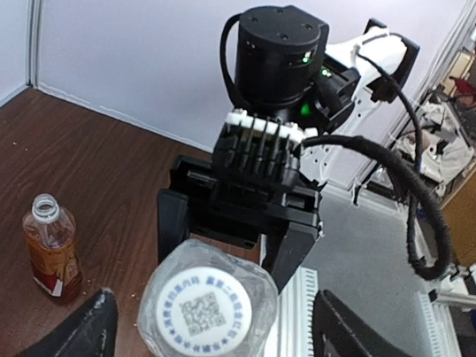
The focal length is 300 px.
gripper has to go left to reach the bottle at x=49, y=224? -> yep
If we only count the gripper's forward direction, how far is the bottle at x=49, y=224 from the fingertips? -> About 16.8 cm.
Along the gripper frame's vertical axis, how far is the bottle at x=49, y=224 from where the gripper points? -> It's 10.5 cm down.
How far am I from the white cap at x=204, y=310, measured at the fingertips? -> Around 1.6 cm to the white cap at x=204, y=310.
